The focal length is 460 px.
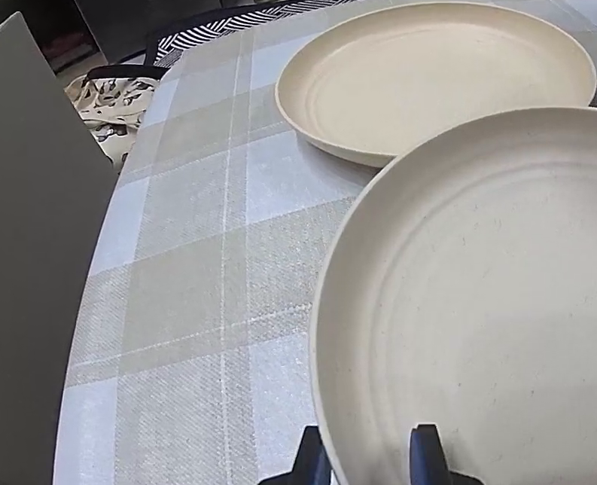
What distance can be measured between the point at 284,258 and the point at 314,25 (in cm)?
27.8

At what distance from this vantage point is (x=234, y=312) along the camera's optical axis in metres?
0.21

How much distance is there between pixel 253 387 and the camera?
184 millimetres

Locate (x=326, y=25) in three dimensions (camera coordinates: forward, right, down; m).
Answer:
(0.393, 0.019, -0.200)

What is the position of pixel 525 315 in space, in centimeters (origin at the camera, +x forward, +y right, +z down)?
(13.9, 7.5, 2.3)

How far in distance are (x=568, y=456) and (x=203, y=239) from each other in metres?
0.20

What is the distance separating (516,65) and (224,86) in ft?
0.73

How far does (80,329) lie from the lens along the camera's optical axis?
0.24 m

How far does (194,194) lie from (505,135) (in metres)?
0.18

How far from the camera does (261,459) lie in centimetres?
16.3

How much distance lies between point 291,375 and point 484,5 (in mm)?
297

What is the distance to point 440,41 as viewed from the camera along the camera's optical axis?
12.78 inches

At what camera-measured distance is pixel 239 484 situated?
0.523ft

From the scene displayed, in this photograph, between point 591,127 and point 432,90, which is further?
point 432,90

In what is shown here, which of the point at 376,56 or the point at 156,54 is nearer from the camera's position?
the point at 376,56

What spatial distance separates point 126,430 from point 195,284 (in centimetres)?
8.0

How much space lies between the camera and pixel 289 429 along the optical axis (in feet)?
0.55

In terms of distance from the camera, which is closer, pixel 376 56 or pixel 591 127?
pixel 591 127

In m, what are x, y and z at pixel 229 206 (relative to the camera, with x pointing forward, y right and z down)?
(0.261, -0.039, -0.021)

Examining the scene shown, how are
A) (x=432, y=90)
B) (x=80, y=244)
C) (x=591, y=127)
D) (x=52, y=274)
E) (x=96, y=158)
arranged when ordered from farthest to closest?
1. (x=96, y=158)
2. (x=80, y=244)
3. (x=52, y=274)
4. (x=432, y=90)
5. (x=591, y=127)

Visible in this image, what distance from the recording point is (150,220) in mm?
277

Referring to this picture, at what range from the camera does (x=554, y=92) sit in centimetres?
24.8

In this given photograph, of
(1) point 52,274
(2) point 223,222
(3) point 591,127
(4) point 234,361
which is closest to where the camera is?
(3) point 591,127
